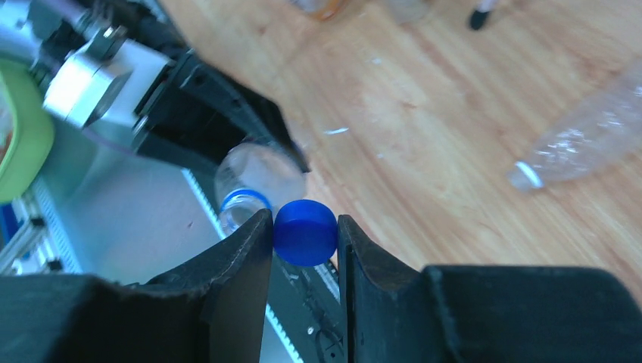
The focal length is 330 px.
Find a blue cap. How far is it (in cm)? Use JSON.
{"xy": [306, 231], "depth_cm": 13.8}
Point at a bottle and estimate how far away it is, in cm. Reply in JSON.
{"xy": [593, 136], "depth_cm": 28.8}
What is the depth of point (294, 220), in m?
0.137
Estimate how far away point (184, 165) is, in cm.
25.9
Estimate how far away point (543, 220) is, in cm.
34.4
